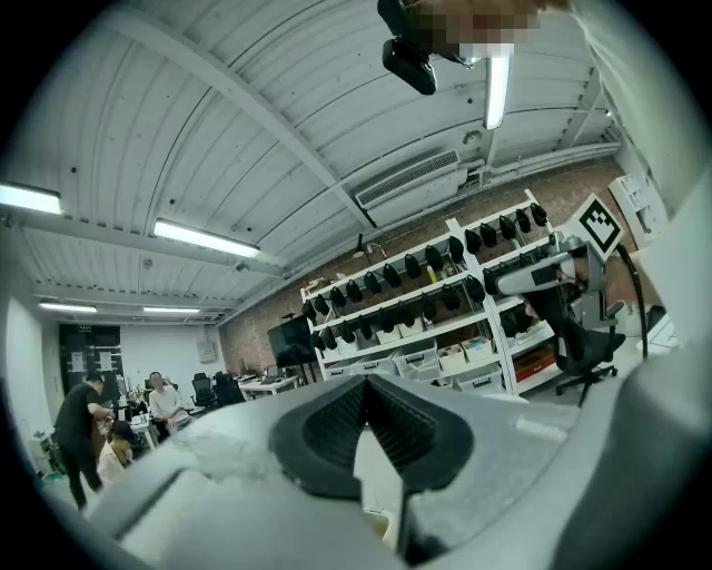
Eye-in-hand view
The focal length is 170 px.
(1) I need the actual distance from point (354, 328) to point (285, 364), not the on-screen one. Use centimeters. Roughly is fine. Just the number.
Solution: 154
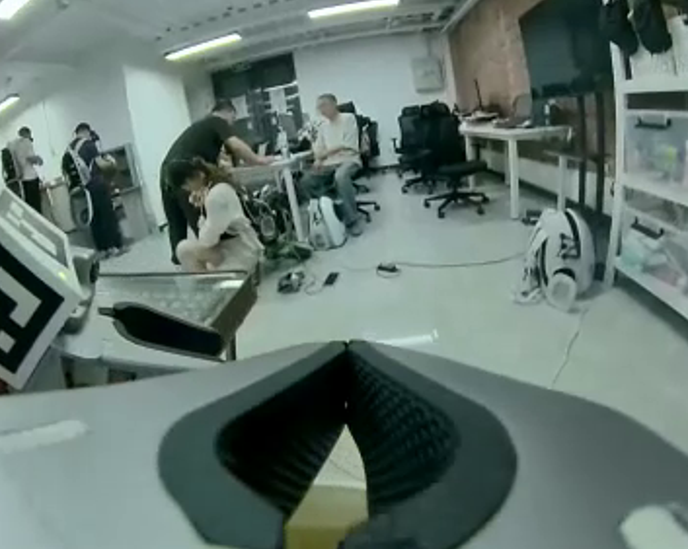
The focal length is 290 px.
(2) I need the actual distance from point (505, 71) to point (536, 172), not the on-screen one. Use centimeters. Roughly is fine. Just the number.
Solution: 131
